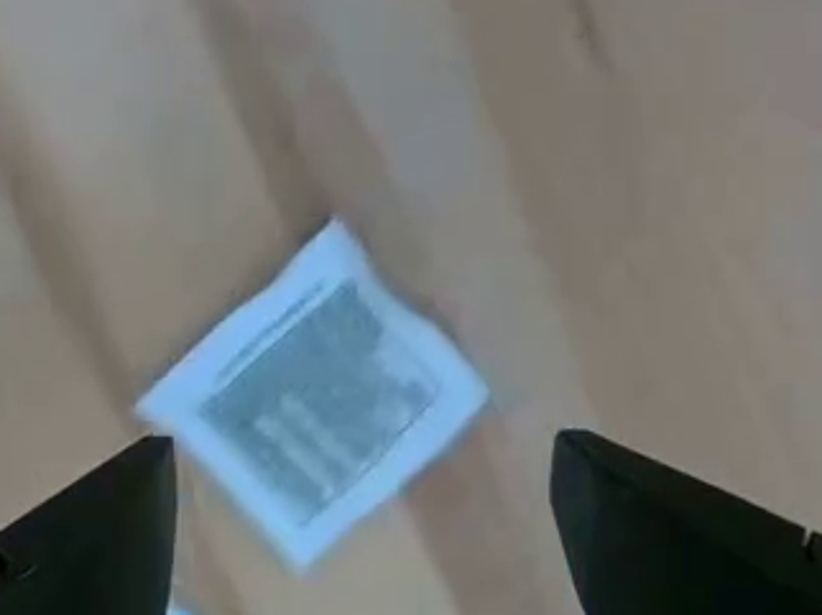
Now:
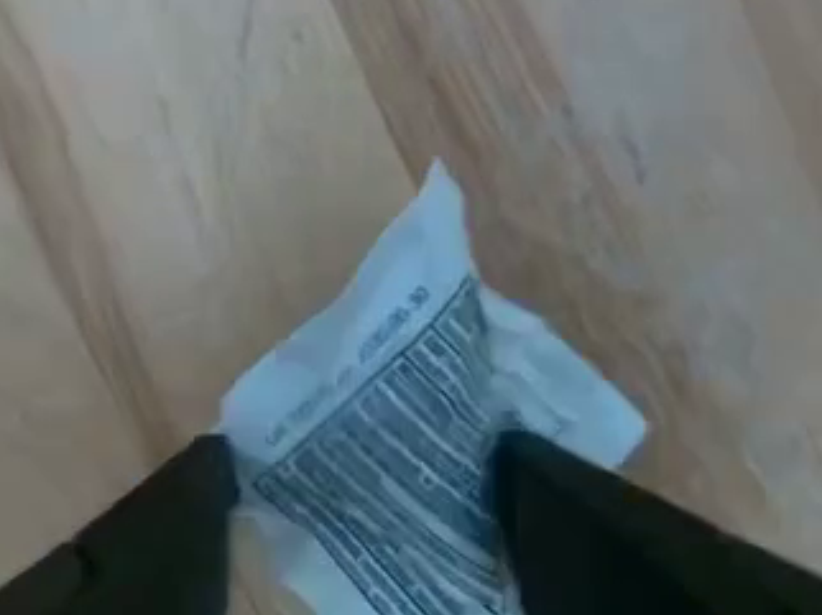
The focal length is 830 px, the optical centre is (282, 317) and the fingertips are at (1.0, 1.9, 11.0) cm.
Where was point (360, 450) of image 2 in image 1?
[259, 390]
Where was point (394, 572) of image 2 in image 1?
[280, 462]
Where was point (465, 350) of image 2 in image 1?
[347, 313]
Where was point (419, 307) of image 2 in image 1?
[317, 294]
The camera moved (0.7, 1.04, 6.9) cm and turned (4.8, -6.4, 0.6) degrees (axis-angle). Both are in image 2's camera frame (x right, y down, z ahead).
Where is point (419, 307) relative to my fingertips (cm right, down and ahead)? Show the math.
Same point in image 1: (317, 294)
Lens distortion: small
With the camera's turn undone = (317, 294) rotated by (-4.8, 6.4, -0.6) degrees = (411, 363)
Parallax in y = 363 - 307 = 56 px
Pixels from centre = 363 - 317 = 46 px
Depth = (focal length × move down - pixels from centre × move ahead) / parallax = (830 × 1.04 - 46 × 6.9) / 56 = (863.2 - 317.4) / 56 = 545.8 / 56 = 9.7 cm
Right of the camera = (x - centre x) × depth / focal length = (419 - 282) × 9.7 / 830 = 1.6 cm
Down from the camera = (y - centre y) × depth / focal length = (307 - 317) × 9.7 / 830 = -0.1 cm
Offset = (right, down, depth) - fingertips = (1.6, -0.1, 9.7) - (1.0, 1.9, 11.0) = (0.6, -2.0, -1.3) cm
Between the fingers? no
